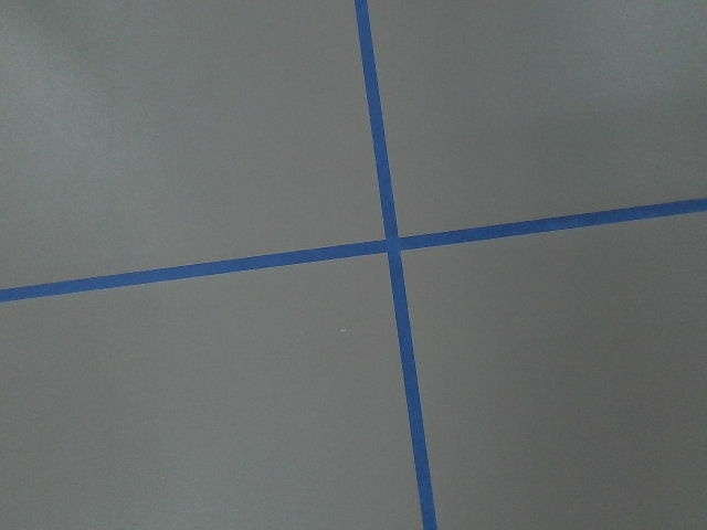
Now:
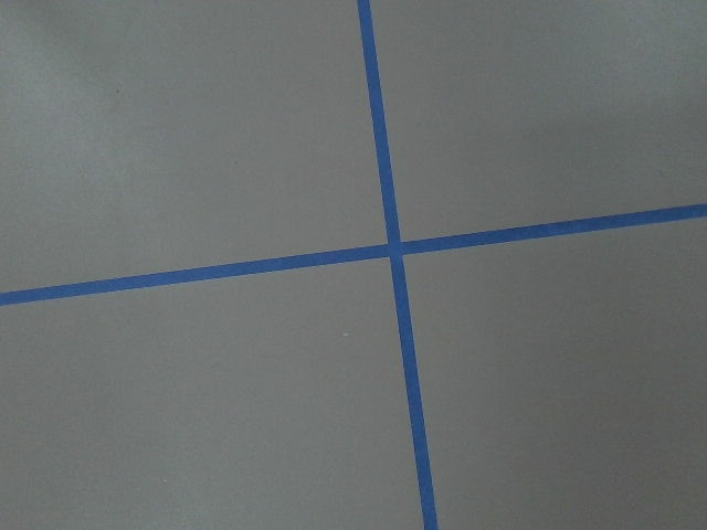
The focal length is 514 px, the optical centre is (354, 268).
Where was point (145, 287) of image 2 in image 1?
[142, 284]
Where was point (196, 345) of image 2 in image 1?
[193, 341]
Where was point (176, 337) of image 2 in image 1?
[173, 334]
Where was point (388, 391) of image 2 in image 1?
[386, 387]
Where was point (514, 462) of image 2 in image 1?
[513, 458]
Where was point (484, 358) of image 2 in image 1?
[482, 354]
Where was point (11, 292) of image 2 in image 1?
[7, 289]
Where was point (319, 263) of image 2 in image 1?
[317, 259]
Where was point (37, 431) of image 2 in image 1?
[33, 428]
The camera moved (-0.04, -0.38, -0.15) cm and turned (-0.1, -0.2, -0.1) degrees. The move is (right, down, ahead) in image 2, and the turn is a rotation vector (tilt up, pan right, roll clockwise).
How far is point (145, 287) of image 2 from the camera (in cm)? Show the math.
Match in image 1: (142, 284)
Lens distortion: small
Corrected for the turn = (142, 284) rotated by (0.1, 0.2, 0.1) degrees = (144, 283)
Shift in y = 283 - 287 = -4 px, too small to triangulate
Estimated depth ≈ 40.2 cm
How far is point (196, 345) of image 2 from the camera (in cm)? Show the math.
Match in image 1: (193, 341)
Lens distortion: small
Corrected for the turn = (193, 341) rotated by (0.1, 0.2, 0.1) degrees = (195, 340)
Shift in y = 340 - 345 = -5 px, too small to triangulate
Estimated depth ≈ 39.6 cm
